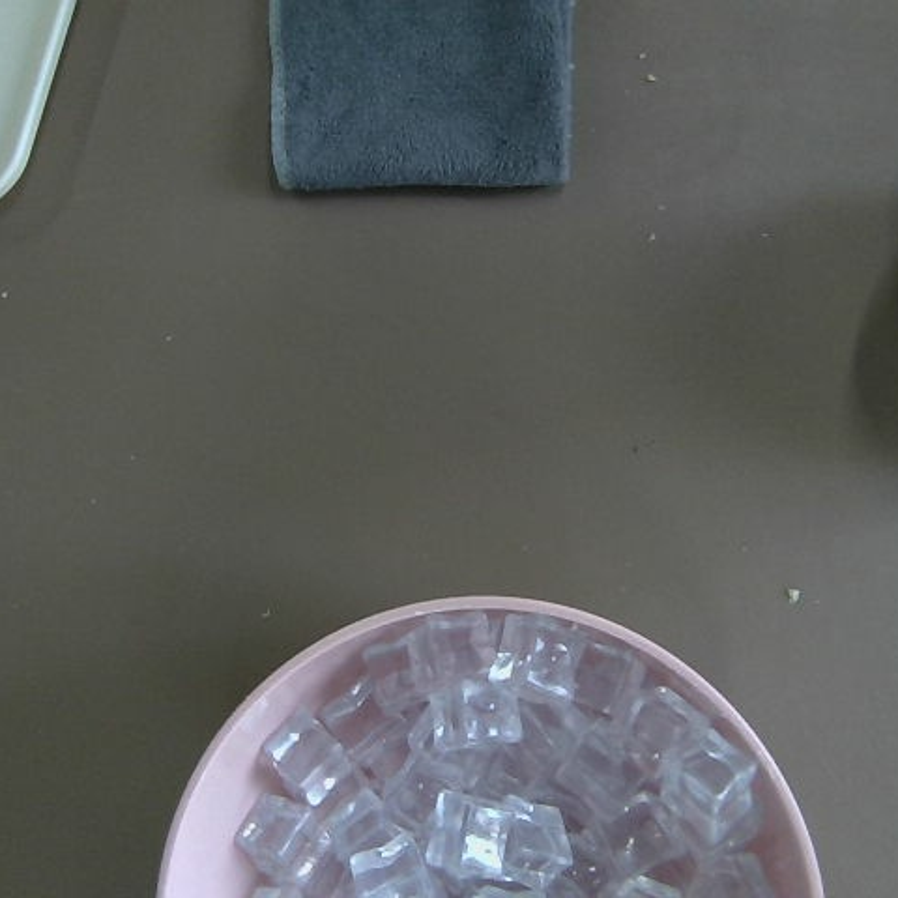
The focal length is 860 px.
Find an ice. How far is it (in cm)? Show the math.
Pixel: (390, 870)
Endpoints: (350, 866), (423, 866)
Apparent size = 423 - 350 = 73 px
True size: about 2.6 cm
Distance = focal length * true size / apparent size = 860 * 2.6 / 73 = 30.6 cm
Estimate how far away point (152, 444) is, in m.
0.366
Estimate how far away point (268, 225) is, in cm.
36.8
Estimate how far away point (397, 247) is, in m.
0.365
